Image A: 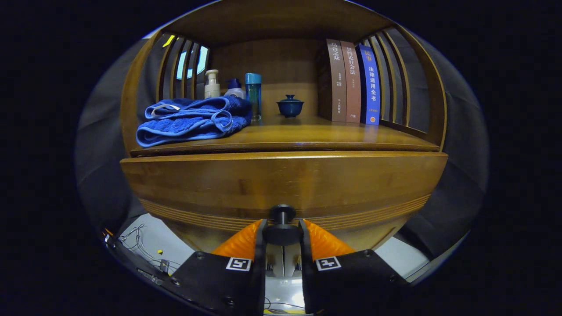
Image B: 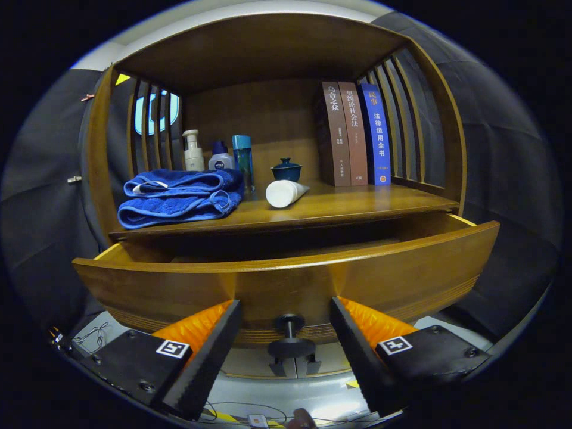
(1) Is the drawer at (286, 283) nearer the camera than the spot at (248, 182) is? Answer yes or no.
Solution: Yes.
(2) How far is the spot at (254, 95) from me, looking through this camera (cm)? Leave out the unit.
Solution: 45.5
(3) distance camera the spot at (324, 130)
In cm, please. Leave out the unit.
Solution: 39.2
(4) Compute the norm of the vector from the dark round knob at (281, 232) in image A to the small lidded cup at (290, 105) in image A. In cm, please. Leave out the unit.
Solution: 31.4
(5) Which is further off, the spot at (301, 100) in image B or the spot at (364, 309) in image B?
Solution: spot at (301, 100) in image B
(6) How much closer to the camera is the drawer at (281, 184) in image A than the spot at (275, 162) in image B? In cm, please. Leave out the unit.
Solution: 39.2
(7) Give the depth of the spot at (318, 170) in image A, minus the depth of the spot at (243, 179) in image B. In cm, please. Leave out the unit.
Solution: -25.9
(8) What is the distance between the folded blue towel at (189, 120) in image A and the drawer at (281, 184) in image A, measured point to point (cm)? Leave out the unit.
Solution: 15.1
